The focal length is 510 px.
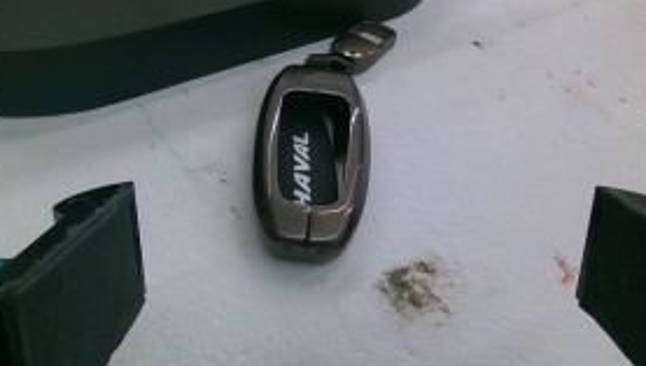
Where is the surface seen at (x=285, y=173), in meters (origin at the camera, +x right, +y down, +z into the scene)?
(-0.013, -0.003, 0.174)

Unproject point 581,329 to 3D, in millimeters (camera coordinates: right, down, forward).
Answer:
(82, 46, 161)

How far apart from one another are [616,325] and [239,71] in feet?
0.59

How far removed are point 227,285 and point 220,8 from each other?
0.533 ft

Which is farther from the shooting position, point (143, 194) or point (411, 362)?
point (143, 194)

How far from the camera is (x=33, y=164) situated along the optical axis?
179 millimetres

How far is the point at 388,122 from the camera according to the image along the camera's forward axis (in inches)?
8.55

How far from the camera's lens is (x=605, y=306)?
0.09 m

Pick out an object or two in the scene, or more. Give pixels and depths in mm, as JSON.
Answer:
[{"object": "key fob", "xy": [311, 166], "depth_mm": 181}]

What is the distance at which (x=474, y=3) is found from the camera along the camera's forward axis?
0.30 meters

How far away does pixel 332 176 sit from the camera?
0.18m

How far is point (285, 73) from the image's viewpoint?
203 millimetres

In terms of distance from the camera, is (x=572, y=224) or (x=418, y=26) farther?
(x=418, y=26)

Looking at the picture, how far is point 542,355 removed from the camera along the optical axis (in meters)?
0.15

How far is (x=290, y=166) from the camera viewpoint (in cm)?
17.7

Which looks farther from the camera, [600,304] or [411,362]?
[411,362]

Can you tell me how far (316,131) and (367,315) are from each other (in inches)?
2.88

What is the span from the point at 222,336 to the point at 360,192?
0.06 metres
